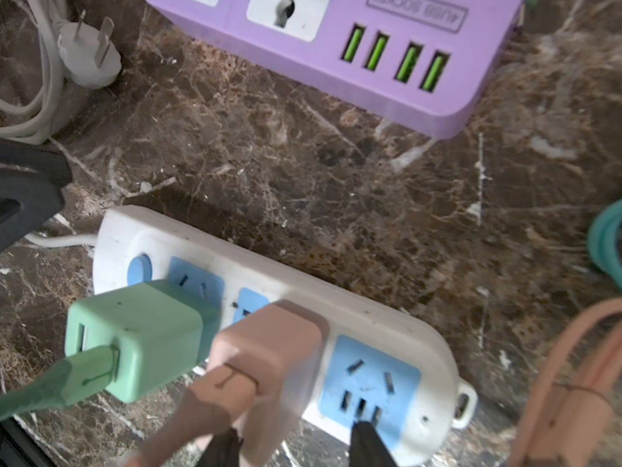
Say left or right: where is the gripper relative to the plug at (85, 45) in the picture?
right
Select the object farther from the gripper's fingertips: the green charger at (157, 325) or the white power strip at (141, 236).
the white power strip
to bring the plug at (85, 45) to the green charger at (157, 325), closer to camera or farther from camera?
closer
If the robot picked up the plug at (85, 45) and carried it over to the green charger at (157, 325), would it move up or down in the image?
down
